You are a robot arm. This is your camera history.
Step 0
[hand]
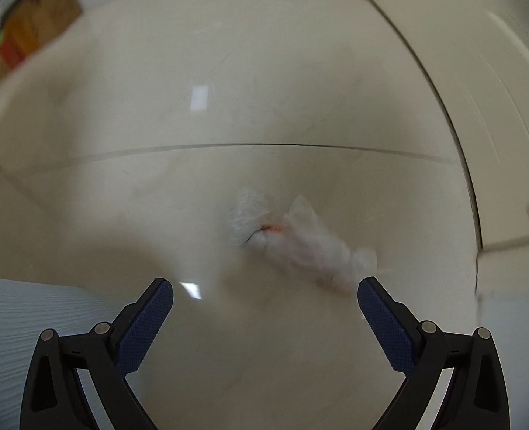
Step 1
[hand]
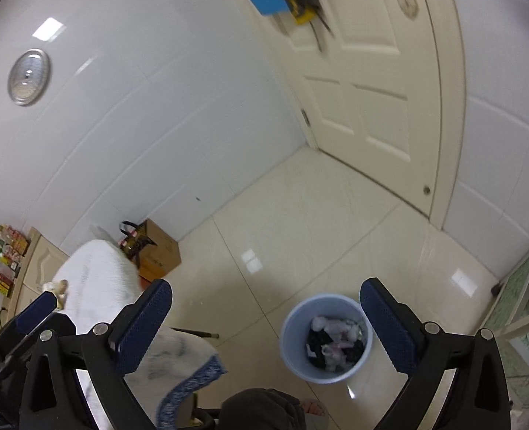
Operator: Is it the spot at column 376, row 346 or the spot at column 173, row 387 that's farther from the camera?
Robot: The spot at column 376, row 346
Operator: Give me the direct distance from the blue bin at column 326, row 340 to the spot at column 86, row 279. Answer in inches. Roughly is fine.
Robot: 27 inches
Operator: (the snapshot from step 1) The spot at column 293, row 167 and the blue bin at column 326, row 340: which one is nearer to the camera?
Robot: The blue bin at column 326, row 340
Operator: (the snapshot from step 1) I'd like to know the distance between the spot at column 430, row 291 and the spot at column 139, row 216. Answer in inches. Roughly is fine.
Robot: 58 inches
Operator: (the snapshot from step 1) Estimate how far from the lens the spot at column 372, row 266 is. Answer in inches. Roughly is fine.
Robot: 32 inches
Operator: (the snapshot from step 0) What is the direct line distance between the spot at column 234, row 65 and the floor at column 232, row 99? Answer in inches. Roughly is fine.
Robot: 2 inches
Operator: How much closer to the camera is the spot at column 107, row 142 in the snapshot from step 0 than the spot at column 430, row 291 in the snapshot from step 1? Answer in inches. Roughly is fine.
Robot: 17 inches
